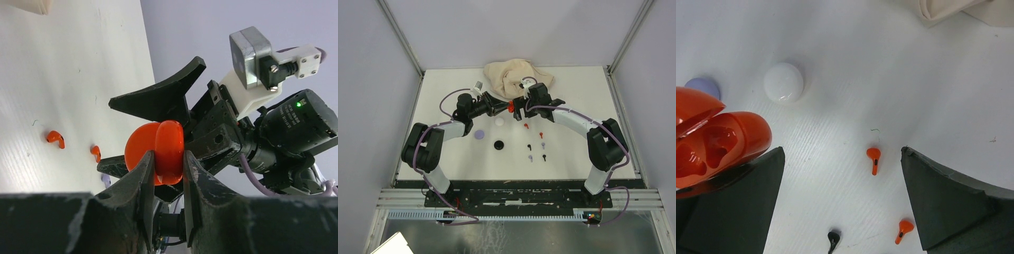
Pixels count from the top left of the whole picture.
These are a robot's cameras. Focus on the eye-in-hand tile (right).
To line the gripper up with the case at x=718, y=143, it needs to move 5 centimeters to the left.
